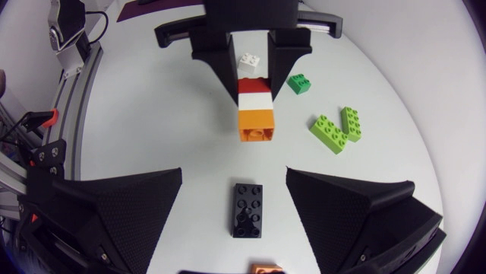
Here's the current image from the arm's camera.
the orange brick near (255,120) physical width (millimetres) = 30
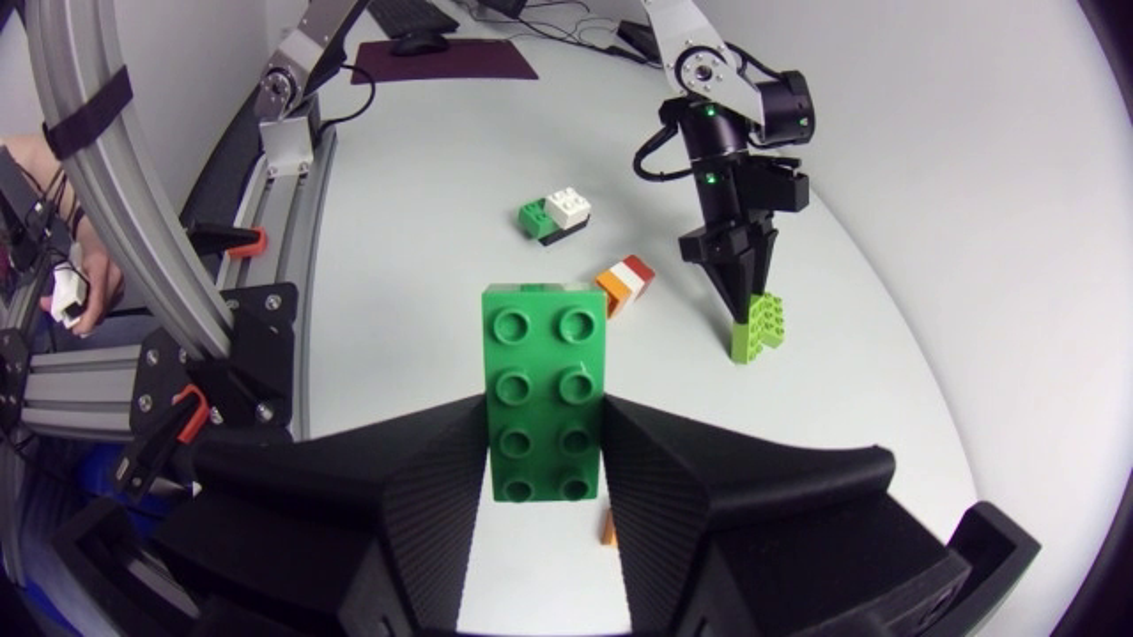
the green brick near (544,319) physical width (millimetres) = 30
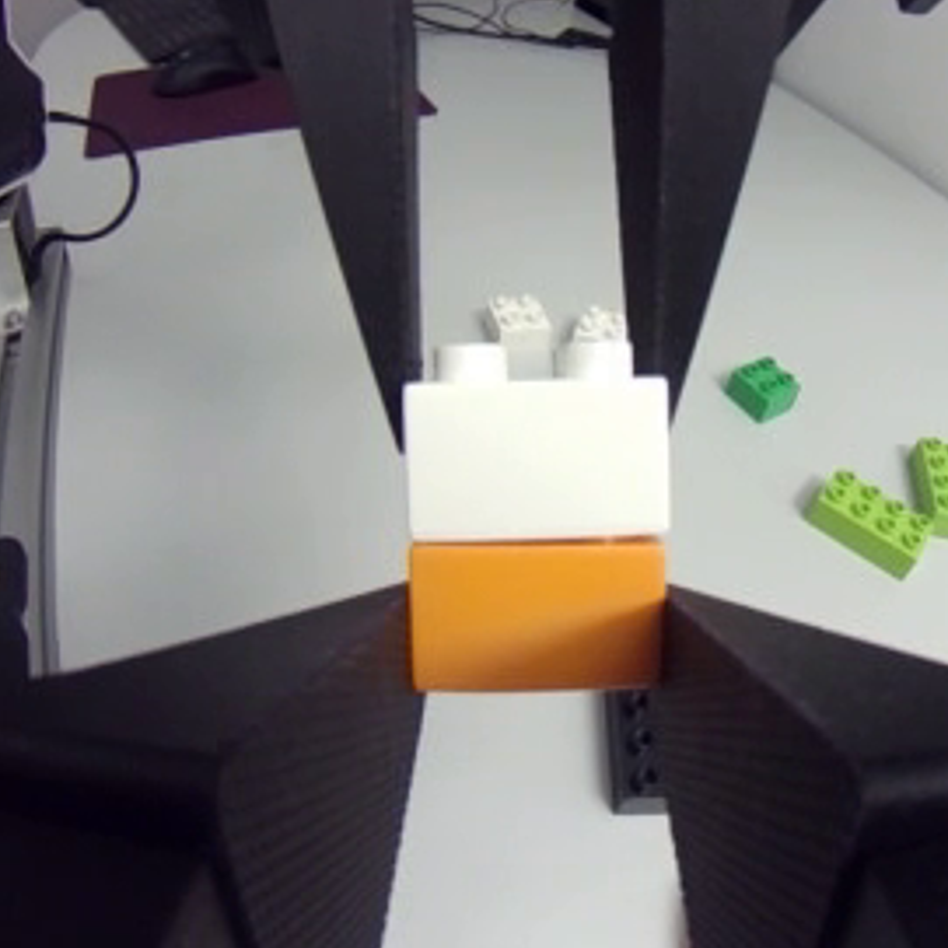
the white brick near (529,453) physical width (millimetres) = 18
